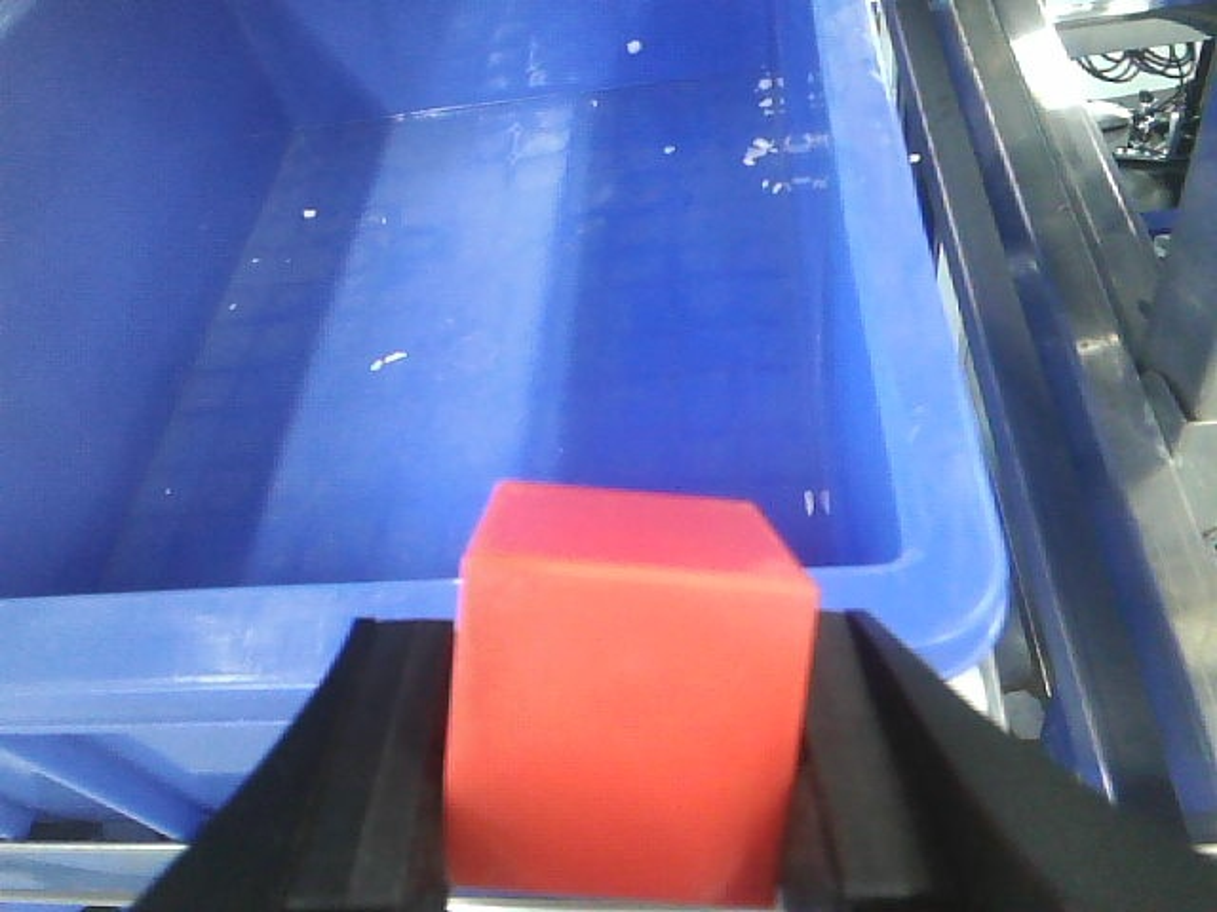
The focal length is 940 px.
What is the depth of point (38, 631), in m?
0.198
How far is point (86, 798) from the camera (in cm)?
31.5
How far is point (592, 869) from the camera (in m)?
0.086
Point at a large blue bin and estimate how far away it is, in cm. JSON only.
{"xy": [352, 265], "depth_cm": 52.9}
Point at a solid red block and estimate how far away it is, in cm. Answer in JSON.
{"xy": [636, 627], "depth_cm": 8.6}
